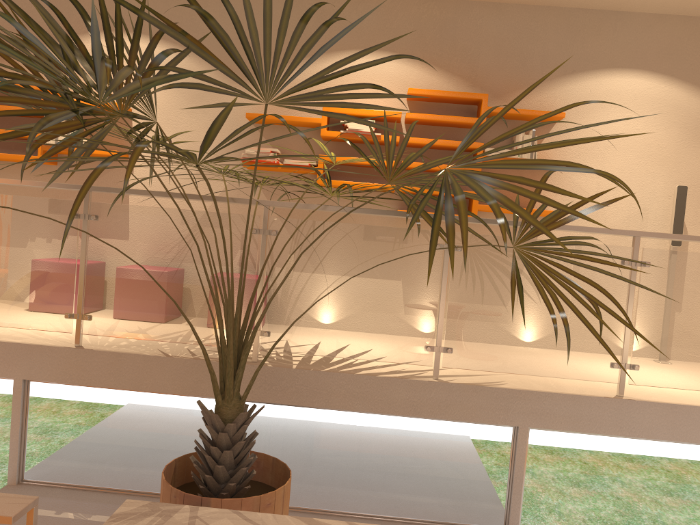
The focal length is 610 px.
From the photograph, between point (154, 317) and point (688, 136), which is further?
point (688, 136)

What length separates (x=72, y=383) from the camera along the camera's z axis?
132 inches

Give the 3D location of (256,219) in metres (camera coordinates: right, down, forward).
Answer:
(-0.51, -0.23, 3.30)

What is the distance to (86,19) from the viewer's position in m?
2.20

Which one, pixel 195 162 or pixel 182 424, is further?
pixel 182 424

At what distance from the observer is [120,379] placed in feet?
10.9

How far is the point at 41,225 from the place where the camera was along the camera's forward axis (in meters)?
3.35

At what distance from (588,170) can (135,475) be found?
2927 millimetres

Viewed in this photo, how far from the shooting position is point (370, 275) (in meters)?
3.29

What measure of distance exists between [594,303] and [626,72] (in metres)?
2.82

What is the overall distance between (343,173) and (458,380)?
2.01m

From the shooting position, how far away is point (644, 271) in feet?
10.6

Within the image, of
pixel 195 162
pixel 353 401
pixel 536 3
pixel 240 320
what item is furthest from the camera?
pixel 536 3

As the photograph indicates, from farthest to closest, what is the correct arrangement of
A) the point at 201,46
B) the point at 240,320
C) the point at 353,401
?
the point at 353,401 → the point at 240,320 → the point at 201,46

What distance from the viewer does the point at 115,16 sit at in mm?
2114

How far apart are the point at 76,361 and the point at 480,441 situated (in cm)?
226

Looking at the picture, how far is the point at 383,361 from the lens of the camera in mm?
3306

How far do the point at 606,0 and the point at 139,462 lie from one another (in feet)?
14.4

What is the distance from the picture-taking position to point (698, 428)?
322 centimetres

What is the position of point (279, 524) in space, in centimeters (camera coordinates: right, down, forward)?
(-26, 98, 226)

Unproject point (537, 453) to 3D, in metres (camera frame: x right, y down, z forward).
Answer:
(1.02, 1.04, 3.30)

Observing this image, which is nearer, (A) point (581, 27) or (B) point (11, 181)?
(B) point (11, 181)

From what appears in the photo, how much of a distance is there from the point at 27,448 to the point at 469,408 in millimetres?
2475
